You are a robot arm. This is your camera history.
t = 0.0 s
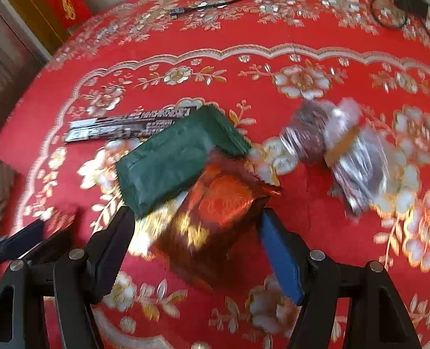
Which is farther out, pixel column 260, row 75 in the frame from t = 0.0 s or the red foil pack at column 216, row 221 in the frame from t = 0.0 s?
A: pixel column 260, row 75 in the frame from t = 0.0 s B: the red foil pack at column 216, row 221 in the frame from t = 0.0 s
A: pixel column 260, row 75 in the frame from t = 0.0 s
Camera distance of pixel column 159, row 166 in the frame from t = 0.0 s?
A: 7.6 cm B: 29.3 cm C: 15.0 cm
C: 15.0 cm
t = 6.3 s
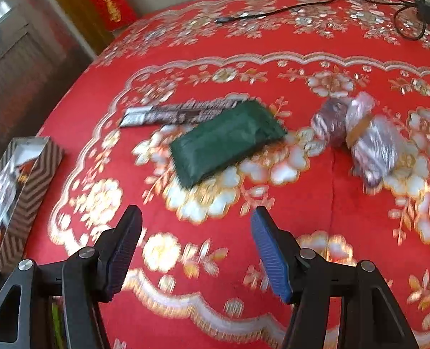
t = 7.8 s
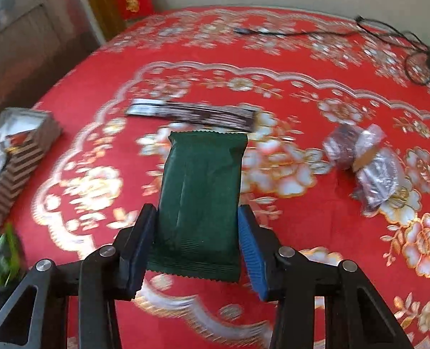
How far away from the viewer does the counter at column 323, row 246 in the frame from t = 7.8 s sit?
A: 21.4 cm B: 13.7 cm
B: 13.7 cm
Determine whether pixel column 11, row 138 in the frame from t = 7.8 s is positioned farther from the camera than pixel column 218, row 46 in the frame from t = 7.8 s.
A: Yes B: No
B: No
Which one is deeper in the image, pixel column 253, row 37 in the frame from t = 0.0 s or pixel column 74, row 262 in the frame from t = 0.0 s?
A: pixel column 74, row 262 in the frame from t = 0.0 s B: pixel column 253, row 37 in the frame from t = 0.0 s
B: pixel column 253, row 37 in the frame from t = 0.0 s
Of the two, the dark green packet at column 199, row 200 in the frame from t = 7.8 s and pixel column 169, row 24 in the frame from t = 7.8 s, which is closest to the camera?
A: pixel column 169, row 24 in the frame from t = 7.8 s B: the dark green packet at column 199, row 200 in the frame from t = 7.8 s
B: the dark green packet at column 199, row 200 in the frame from t = 7.8 s
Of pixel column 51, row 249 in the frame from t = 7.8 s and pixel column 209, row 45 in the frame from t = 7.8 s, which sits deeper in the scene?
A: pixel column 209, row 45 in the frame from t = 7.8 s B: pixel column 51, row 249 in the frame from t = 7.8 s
A: pixel column 209, row 45 in the frame from t = 7.8 s
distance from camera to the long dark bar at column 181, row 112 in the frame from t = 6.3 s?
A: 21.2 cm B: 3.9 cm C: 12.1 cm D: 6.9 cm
A: 21.2 cm
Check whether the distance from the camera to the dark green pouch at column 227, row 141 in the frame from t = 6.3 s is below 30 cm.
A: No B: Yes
B: Yes
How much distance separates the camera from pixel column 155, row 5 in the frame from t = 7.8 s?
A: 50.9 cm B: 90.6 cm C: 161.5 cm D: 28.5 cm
A: 50.9 cm
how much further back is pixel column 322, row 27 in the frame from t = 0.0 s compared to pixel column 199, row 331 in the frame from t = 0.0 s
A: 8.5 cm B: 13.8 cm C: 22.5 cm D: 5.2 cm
A: 8.5 cm
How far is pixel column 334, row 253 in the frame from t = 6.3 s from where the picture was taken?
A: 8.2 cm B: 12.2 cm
B: 12.2 cm
